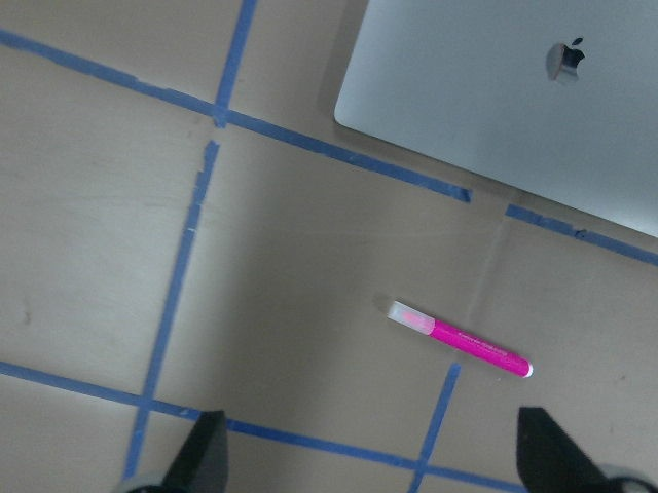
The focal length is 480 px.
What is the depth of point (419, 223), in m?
0.429
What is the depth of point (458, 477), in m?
0.478
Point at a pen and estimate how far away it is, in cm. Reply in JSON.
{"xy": [460, 340], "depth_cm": 42.8}
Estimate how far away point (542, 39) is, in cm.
40.2
